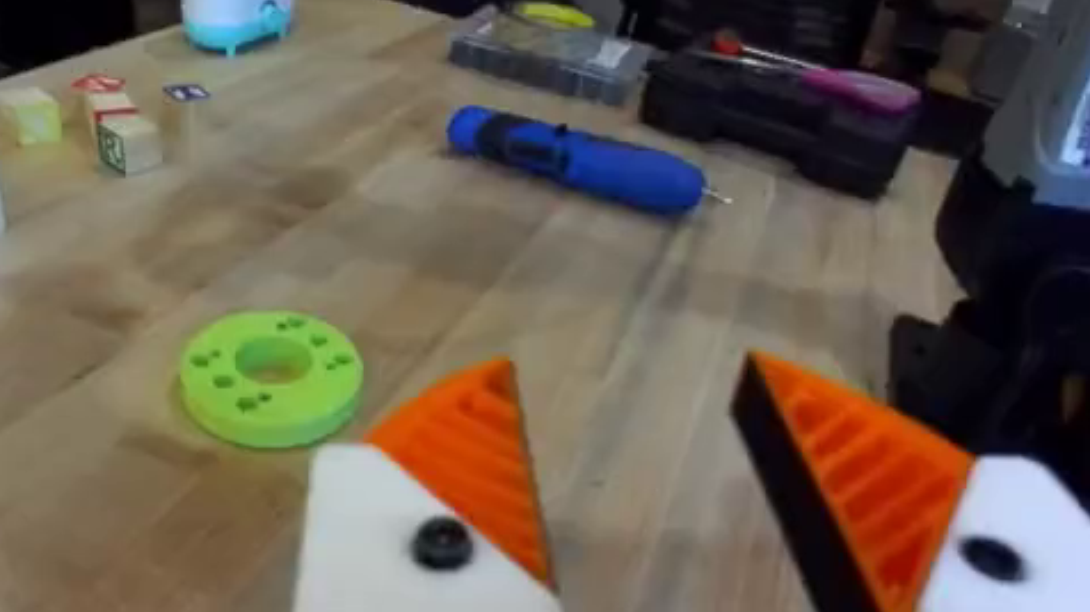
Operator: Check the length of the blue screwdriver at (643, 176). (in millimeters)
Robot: 235 mm
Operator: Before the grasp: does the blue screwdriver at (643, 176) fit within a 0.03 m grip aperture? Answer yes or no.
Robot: no
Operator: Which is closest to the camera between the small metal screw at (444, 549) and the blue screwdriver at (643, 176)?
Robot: the small metal screw
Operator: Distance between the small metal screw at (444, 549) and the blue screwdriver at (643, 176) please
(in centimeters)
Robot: 55.7 cm
